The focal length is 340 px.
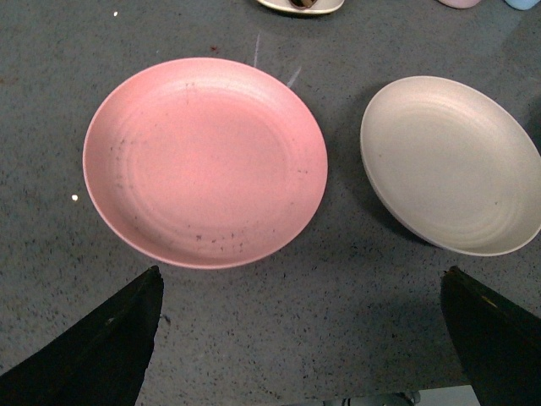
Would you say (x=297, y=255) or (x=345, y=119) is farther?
(x=345, y=119)

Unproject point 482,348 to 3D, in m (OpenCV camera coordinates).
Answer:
(0.052, 0.035, 0.083)

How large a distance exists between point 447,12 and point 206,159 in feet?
1.598

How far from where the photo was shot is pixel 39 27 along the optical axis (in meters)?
0.386

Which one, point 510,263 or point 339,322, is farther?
point 510,263

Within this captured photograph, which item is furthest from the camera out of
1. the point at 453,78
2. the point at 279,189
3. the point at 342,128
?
the point at 453,78

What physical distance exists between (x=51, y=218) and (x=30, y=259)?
38 millimetres

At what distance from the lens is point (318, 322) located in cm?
29.6

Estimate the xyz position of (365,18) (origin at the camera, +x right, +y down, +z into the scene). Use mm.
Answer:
(142, -283, 499)

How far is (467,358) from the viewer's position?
0.288ft

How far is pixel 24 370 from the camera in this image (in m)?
0.061

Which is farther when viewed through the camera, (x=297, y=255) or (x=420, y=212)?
(x=420, y=212)

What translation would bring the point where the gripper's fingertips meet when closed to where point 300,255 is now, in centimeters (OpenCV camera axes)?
(2.0, 2.4, 21.7)

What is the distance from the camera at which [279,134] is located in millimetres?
362

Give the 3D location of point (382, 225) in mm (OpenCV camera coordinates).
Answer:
(116, 18, 347)

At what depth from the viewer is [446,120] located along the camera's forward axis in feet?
1.377

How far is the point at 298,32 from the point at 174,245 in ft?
1.119

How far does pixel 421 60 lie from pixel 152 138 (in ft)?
1.278

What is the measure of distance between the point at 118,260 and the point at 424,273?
28.7 cm

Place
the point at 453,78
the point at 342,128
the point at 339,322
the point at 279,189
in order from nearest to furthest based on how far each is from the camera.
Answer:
the point at 339,322 < the point at 279,189 < the point at 342,128 < the point at 453,78

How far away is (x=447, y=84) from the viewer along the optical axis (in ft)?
1.353

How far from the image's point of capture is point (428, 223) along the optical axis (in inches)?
13.60

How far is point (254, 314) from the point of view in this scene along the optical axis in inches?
11.41

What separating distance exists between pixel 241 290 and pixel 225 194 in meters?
0.095

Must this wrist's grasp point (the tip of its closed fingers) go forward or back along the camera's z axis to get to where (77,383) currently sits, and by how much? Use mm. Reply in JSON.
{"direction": "back", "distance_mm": 39}

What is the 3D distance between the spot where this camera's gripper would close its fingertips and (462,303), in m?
0.044

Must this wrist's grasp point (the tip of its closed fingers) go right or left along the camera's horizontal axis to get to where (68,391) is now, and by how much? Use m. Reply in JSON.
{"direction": "left", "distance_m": 0.045}
